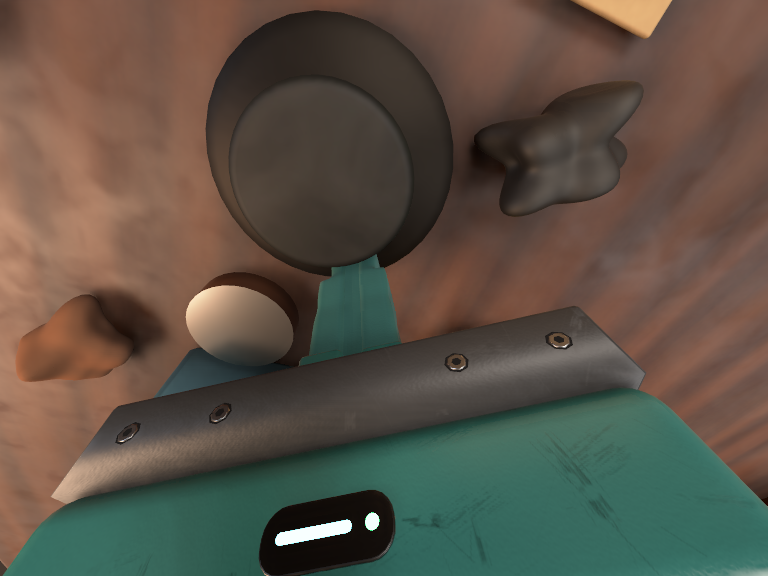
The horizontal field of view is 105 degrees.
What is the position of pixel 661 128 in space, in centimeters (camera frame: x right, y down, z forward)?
(12.8, -7.4, 13.6)

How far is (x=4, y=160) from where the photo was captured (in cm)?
13.6

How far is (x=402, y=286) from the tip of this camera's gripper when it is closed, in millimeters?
38

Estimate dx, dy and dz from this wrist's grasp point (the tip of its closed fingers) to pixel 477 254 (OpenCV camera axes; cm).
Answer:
(6.7, -0.4, 1.5)

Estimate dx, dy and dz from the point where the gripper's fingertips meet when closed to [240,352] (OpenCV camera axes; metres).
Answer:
(-0.074, 0.054, 0.029)

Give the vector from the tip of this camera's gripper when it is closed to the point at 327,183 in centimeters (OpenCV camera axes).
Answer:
(-0.7, -2.3, -4.5)

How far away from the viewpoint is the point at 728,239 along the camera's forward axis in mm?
166

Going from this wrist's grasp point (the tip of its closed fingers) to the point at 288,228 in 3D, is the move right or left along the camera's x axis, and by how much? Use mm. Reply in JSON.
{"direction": "left", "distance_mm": 23}

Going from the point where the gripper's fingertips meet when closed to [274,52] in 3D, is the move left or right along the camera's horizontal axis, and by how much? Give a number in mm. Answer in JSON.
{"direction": "left", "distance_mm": 27}

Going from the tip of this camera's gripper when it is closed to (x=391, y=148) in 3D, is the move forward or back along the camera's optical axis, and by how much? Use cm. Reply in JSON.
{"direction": "back", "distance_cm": 5.1}

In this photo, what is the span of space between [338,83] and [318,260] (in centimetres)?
6.2

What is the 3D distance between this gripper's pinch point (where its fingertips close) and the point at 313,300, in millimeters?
47

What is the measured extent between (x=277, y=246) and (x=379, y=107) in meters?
0.063

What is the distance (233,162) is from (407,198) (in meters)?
0.062

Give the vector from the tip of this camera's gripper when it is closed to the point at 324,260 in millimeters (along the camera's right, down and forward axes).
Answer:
(-11, 3, -29)

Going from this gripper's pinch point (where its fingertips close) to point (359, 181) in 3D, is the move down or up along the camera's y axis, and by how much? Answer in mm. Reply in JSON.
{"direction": "up", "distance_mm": 24}

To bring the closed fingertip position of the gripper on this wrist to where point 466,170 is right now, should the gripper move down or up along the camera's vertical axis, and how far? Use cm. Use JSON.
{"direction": "up", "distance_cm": 4.3}

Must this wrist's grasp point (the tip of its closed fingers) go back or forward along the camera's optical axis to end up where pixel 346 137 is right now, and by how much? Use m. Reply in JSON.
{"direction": "back", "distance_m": 0.053}

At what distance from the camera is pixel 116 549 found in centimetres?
4.4

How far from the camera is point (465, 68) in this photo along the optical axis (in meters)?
0.122
